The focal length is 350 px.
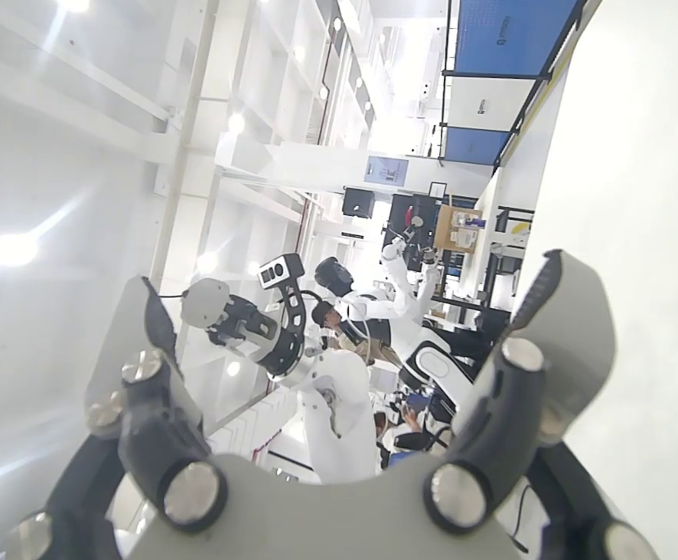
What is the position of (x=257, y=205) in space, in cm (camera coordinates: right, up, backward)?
(-100.4, 95.0, -424.3)

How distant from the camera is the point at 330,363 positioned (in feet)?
1.525

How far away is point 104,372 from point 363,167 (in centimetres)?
389.9

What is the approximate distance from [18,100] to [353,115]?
13.072 feet

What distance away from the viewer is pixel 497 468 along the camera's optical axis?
0.067m

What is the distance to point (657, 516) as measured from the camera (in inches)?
8.14

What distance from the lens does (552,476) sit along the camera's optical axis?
79mm

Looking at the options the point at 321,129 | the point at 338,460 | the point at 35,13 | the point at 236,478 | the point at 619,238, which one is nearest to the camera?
the point at 236,478

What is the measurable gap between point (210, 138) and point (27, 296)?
200.9 cm

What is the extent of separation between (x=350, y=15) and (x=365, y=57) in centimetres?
57.0

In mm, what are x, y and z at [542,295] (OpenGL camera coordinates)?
(52, -4, -84)

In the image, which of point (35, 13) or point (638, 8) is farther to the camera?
point (35, 13)

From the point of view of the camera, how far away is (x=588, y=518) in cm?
7.3

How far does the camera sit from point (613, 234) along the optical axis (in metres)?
0.291

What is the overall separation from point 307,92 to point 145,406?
196.91 inches

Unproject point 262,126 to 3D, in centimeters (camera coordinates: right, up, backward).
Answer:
(-89.5, 182.6, -389.4)

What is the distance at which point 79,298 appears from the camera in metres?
3.155

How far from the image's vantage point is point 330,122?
189.66 inches

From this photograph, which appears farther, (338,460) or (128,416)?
(338,460)

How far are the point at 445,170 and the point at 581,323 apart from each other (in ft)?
13.261

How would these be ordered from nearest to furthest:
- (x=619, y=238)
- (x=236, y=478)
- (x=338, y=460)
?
1. (x=236, y=478)
2. (x=619, y=238)
3. (x=338, y=460)

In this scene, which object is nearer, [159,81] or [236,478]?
[236,478]

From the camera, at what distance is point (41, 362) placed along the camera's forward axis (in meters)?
3.034
